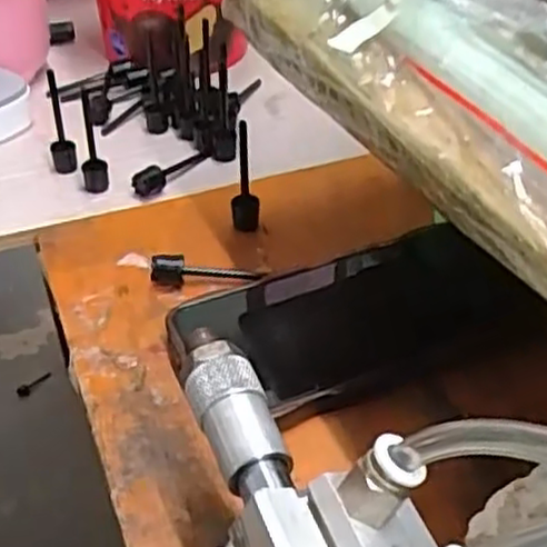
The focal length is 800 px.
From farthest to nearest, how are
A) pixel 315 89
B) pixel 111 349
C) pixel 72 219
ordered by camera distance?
pixel 72 219 → pixel 111 349 → pixel 315 89

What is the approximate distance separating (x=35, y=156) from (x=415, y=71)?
0.955 feet

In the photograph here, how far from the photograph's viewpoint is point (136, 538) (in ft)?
0.966

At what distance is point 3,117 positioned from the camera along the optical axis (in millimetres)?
496

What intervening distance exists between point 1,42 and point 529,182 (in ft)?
1.318

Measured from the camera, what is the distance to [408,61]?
283 mm

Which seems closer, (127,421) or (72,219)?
(127,421)

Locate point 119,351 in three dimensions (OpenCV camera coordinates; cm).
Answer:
(-7.1, 3.6, 36.7)

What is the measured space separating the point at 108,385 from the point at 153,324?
0.134ft

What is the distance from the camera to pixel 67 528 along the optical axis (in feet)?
3.564

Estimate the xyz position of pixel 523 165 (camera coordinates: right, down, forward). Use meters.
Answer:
(0.070, -0.031, 0.230)

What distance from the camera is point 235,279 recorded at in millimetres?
399

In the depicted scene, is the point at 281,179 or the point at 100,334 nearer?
the point at 100,334

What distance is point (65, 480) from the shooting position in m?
1.160

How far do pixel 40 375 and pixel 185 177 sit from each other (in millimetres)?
912

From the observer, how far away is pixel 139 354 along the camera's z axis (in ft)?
1.205

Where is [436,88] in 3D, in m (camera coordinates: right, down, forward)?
(0.053, -0.060, 0.265)

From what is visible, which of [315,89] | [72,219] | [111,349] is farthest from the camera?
[72,219]

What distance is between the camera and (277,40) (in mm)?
331

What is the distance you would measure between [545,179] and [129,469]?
194 millimetres

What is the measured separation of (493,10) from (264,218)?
0.176 m

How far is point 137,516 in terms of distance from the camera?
0.302 metres

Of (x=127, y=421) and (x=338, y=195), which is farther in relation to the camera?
(x=338, y=195)
